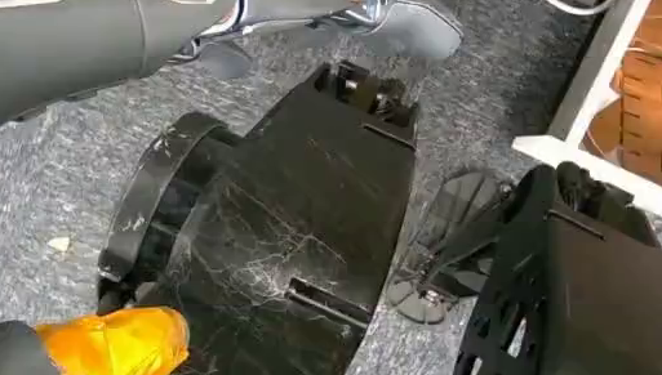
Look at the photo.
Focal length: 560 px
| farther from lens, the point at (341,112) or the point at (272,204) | point at (341,112) |
